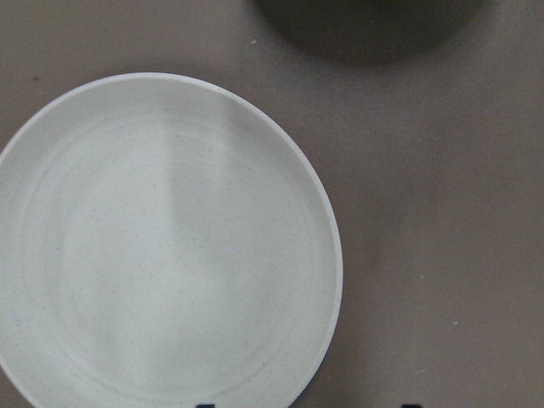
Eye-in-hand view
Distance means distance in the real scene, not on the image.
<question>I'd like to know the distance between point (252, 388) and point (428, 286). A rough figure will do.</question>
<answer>4 inches</answer>
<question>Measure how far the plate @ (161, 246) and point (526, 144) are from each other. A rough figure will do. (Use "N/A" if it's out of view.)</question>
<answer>8 inches</answer>
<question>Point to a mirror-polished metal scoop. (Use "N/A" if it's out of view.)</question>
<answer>N/A</answer>
